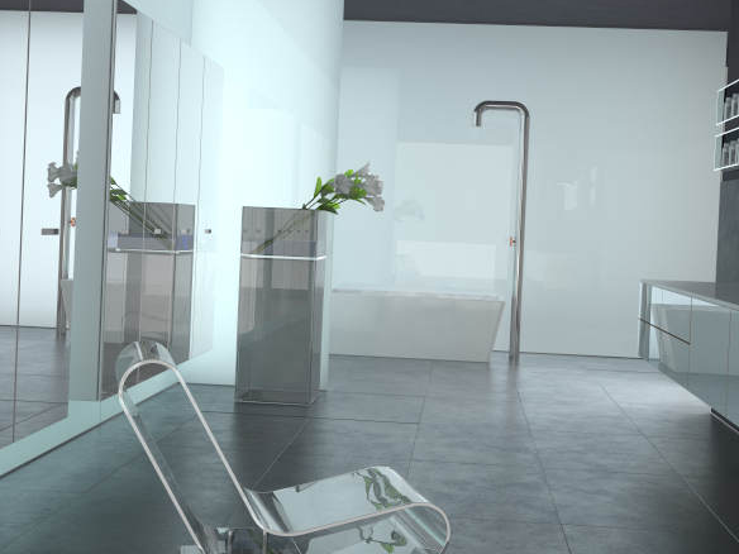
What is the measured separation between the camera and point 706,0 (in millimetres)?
11136

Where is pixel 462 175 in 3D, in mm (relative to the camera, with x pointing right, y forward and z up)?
(1077, 12957, 1181)

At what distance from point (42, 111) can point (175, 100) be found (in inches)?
91.6

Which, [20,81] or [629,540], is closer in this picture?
[20,81]

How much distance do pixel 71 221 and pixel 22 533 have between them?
153cm

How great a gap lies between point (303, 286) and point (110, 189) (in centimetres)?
259

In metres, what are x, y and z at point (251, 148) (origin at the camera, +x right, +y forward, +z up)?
(-0.98, 9.29, 1.07)

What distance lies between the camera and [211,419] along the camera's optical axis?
307 inches

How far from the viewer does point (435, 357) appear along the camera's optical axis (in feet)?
39.0

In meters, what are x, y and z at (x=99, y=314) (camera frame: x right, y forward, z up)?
(-1.48, 6.14, -0.20)

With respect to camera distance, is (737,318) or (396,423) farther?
(396,423)

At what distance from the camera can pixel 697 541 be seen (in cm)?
517

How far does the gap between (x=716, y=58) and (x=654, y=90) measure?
0.78 m

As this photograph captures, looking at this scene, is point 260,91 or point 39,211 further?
point 260,91

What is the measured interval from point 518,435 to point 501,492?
172 centimetres

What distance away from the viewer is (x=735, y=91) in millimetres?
8028

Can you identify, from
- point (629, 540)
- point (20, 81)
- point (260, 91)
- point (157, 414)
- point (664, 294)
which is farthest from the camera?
point (260, 91)

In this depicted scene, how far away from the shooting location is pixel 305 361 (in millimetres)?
8518

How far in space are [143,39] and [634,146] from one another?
7575 mm

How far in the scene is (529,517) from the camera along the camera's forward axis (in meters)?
5.48

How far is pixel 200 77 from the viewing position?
26.3 ft

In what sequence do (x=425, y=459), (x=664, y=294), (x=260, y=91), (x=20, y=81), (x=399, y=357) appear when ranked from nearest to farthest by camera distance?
(x=20, y=81) < (x=425, y=459) < (x=664, y=294) < (x=260, y=91) < (x=399, y=357)

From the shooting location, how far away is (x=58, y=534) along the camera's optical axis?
4857 millimetres
